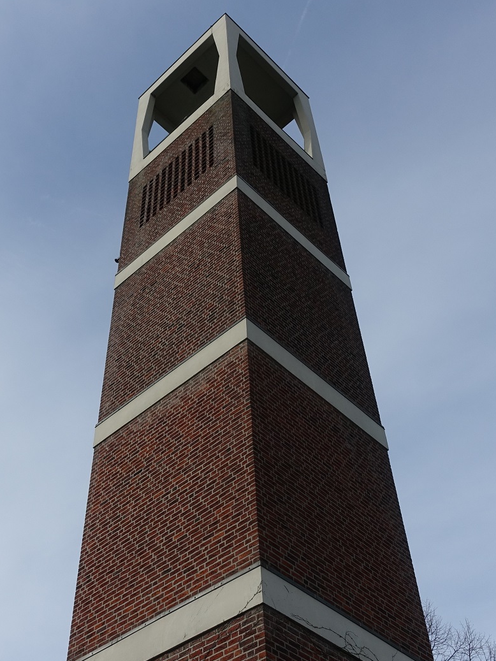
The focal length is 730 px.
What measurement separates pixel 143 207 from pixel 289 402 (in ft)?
23.3

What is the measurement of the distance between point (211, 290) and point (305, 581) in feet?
16.0

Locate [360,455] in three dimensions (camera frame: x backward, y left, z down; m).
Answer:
(-10.88, -1.66, 1.84)

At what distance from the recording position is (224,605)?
756 centimetres

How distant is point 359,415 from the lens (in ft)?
37.8

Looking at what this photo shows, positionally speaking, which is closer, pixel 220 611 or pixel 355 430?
pixel 220 611

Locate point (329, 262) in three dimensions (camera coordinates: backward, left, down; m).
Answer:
(-14.28, -1.58, -1.32)

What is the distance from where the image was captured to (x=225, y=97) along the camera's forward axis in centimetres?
1539

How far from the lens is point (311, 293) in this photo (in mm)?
12884

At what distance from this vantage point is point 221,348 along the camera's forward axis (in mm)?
10278

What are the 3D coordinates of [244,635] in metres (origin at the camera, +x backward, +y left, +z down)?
(-7.17, 0.03, 2.95)

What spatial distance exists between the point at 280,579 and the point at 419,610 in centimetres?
304

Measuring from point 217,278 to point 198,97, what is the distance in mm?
10081

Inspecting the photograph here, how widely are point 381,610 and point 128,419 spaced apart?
4501 millimetres

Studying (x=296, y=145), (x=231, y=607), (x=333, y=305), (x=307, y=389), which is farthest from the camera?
(x=296, y=145)

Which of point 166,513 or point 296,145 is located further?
point 296,145

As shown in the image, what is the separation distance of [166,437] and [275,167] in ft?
23.7

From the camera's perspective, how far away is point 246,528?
315 inches

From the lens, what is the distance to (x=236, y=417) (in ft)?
30.2

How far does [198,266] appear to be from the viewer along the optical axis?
40.0 ft

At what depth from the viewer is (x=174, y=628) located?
25.9 ft

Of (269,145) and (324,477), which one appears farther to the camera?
(269,145)

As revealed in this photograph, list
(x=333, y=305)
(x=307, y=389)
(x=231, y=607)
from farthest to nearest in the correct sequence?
(x=333, y=305)
(x=307, y=389)
(x=231, y=607)
